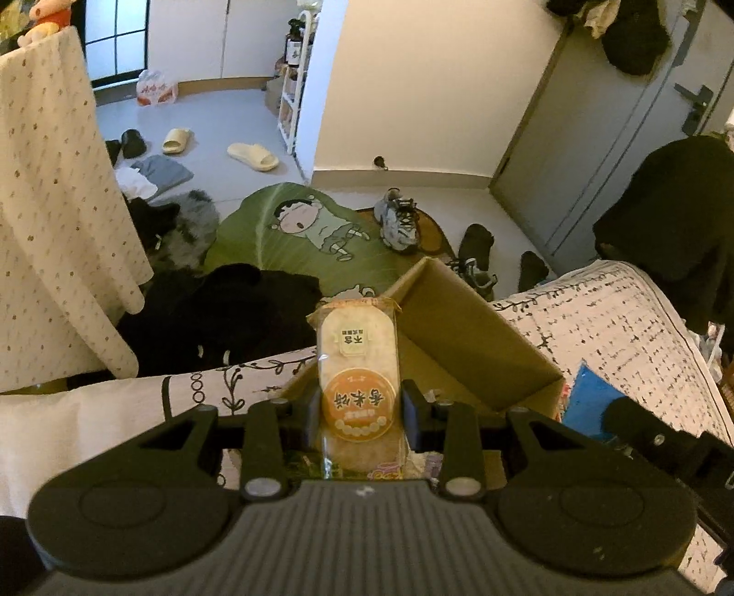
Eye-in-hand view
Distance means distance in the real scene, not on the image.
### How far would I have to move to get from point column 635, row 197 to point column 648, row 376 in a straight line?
approx 44.7 cm

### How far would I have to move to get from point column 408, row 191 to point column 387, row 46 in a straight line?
approx 62.4 cm

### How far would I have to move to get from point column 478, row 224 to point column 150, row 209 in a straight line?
approx 119.1 cm

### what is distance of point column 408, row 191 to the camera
Estimated at 136.5 cm.

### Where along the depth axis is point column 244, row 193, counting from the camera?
Point column 244, row 193 sits about 112.0 cm away.

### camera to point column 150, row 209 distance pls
Its depth is about 89.7 cm.

